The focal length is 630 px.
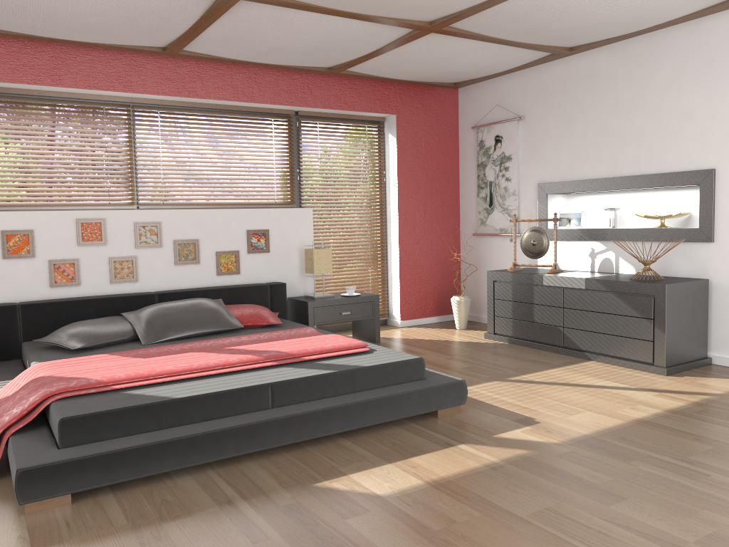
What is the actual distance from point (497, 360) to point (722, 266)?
1.68 m

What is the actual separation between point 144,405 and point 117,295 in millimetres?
2155

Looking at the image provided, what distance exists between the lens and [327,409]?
9.90ft

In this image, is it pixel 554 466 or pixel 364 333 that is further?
pixel 364 333

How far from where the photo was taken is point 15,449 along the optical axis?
2547 millimetres

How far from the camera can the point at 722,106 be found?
14.1ft

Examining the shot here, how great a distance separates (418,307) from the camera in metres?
6.47

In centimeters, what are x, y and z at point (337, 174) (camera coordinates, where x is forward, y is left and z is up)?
(606, 26, 95)

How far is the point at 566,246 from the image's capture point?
5.52 meters

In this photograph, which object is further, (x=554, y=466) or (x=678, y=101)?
(x=678, y=101)

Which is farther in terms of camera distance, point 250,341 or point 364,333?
point 364,333

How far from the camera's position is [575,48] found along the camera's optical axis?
4944 millimetres

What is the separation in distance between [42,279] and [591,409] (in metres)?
3.78

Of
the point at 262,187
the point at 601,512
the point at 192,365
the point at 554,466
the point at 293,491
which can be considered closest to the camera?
the point at 601,512

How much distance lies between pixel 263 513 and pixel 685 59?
421 centimetres

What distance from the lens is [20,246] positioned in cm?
444

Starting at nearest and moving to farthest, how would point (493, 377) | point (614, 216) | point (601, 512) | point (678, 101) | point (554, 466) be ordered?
1. point (601, 512)
2. point (554, 466)
3. point (493, 377)
4. point (678, 101)
5. point (614, 216)

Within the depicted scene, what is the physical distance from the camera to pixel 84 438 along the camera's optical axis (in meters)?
2.58

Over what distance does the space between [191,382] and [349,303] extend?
245cm

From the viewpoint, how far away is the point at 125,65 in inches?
191

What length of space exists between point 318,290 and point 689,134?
336 cm

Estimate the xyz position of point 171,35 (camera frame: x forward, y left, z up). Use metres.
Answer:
(4.32, 1.32, 1.63)

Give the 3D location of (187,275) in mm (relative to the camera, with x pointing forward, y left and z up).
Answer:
(5085, 1425, -20)
